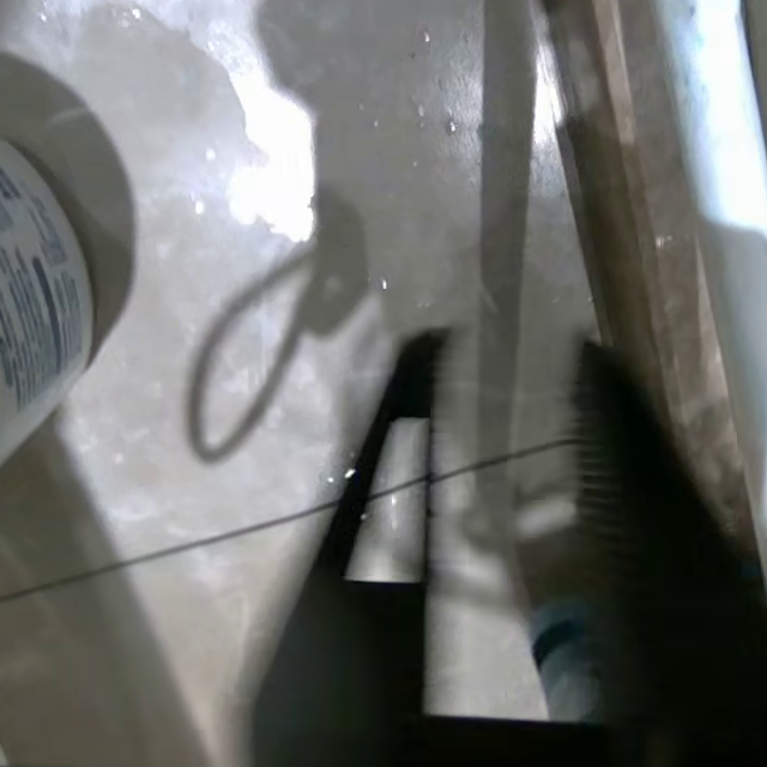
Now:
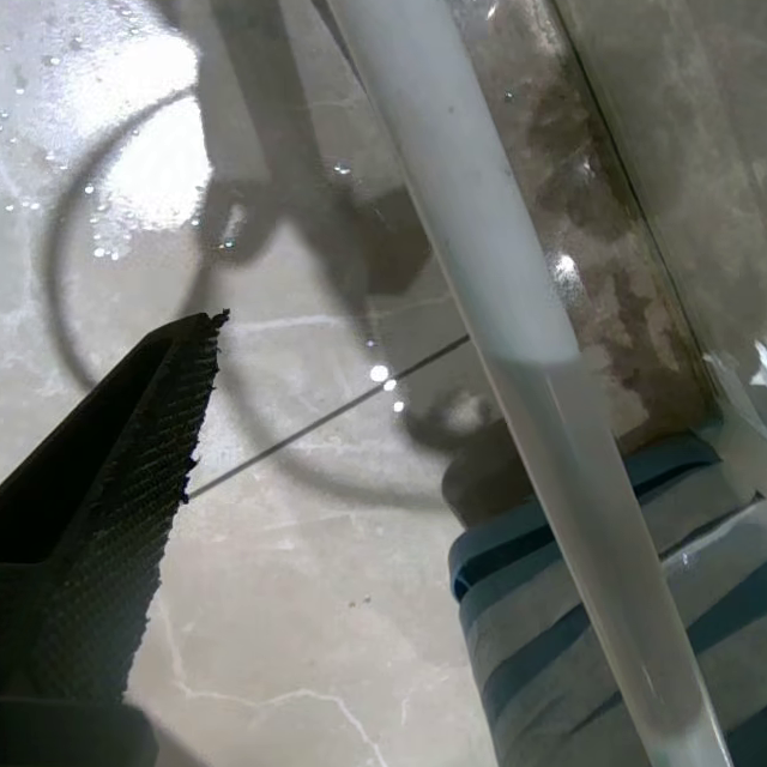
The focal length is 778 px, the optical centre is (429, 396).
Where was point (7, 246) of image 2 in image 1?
[254, 260]
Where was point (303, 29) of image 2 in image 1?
[543, 160]
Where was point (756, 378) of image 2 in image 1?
out of view
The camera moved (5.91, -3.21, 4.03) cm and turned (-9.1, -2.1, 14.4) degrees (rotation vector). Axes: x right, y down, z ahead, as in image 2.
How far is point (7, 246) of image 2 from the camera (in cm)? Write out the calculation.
In image 1: (254, 260)
Lens distortion: small
Corrected for the turn = (254, 260) rotated by (9.1, 2.1, -14.4) degrees = (233, 178)
Disparity in x = 233 - 7 = 226 px
Pixels from centre = 233 - 429 = -196 px
Depth = (focal length * move right - pixels from centre * move ahead) / disparity = (778 * 5.91 - (-196) * 4.03) / 226 = (4597.98 - (-789.88)) / 226 = 5387.86 / 226 = 23.8 cm
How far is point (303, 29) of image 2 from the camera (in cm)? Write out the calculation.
In image 1: (543, 160)
Lens distortion: small
Corrected for the turn = (543, 160) rotated by (9.1, 2.1, -14.4) degrees = (498, -10)
Disparity in x = 498 - 303 = 195 px
Pixels from centre = 498 - 429 = 69 px
Depth = (focal length * move right - pixels from centre * move ahead) / disparity = (778 * 5.91 - 69 * 4.03) / 195 = (4597.98 - 278.07) / 195 = 4319.91 / 195 = 22.2 cm
